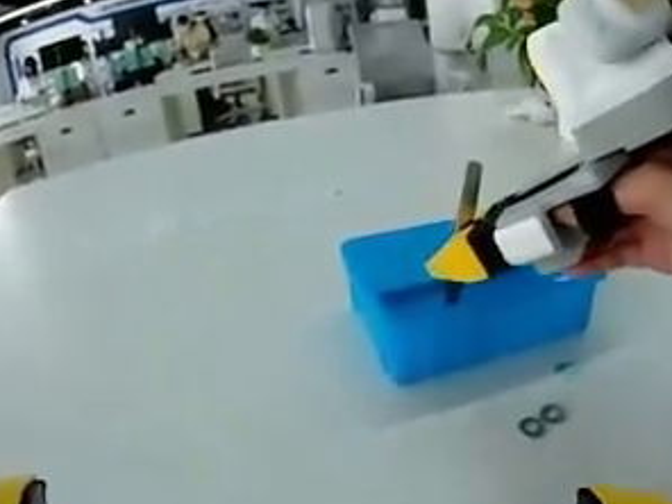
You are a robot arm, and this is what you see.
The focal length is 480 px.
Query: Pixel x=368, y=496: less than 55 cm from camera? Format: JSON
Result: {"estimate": true}
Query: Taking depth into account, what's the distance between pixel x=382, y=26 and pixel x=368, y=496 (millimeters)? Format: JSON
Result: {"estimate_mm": 2689}
